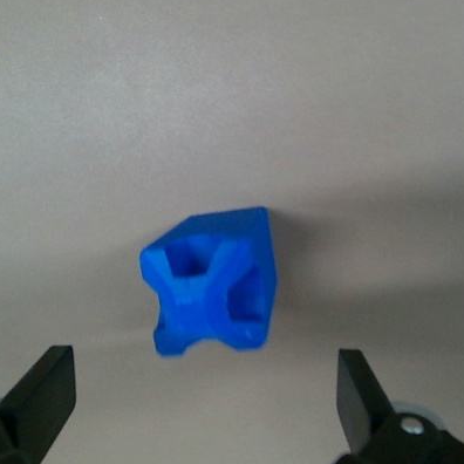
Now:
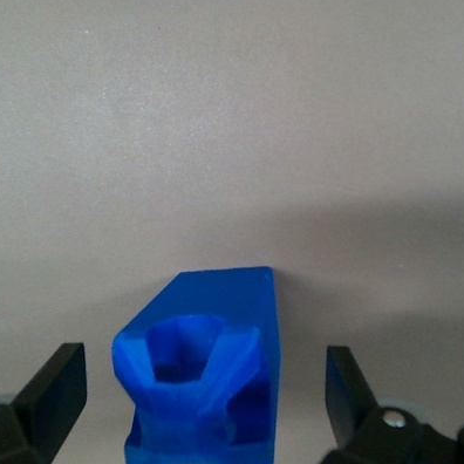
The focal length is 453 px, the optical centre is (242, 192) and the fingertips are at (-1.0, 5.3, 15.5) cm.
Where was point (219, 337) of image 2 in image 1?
[220, 244]
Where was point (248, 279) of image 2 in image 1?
[246, 213]
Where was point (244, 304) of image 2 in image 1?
[241, 226]
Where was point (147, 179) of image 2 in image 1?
[158, 139]
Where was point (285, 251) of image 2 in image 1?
[278, 193]
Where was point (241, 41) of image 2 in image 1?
[231, 18]
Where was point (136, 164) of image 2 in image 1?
[148, 127]
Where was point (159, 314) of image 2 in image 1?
[174, 237]
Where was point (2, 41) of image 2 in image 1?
[30, 30]
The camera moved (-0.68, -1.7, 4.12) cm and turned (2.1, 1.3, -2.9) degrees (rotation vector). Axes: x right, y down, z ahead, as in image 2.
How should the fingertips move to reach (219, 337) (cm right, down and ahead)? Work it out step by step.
Match in image 1: (220, 244)
Lens distortion: small
With the camera's turn undone = (220, 244) rotated by (-2.1, -1.3, 2.9) degrees = (207, 260)
Shift in y = 260 − 337 = -77 px
Pixels from centre = 260 − 192 = 68 px
Depth = (focal length × move down − pixels from centre × move ahead) / shift = (453 × (-1.7) − 68 × 4.12) / (-77) = (-770.1 − 280.16) / (-77) = -1050.26 / (-77) = 13.6 cm
Right of the camera = (x − centre x) × depth / focal length = (219 − 242) × 13.6 / 453 = -0.7 cm
Down from the camera = (y − centre y) × depth / focal length = (337 − 192) × 13.6 / 453 = 4.4 cm
Offset = (right, down, depth) − fingertips = (-0.7, 4.4, 13.6) − (-1.0, 5.3, 15.5) = (0.3, -0.9, -1.9) cm
Between the fingers? maybe
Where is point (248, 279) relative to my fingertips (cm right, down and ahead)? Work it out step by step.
Match in image 1: (246, 213)
Lens distortion: small
With the camera's turn undone = (246, 213) rotated by (-2.1, -1.3, 2.9) degrees = (234, 230)
Shift in y = 230 − 279 = -49 px
Pixels from centre = 230 − 192 = 38 px
Depth = (focal length × move down − pixels from centre × move ahead) / shift = (453 × (-1.7) − 38 × 4.12) / (-49) = (-770.1 − 156.56) / (-49) = -926.66 / (-49) = 18.9 cm
Right of the camera = (x − centre x) × depth / focal length = (248 − 242) × 18.9 / 453 = 0.3 cm
Down from the camera = (y − centre y) × depth / focal length = (279 − 192) × 18.9 / 453 = 3.6 cm
Offset = (right, down, depth) − fingertips = (0.3, 3.6, 18.9) − (-1.0, 5.3, 15.5) = (1.3, -1.7, 3.4) cm
Between the fingers? no
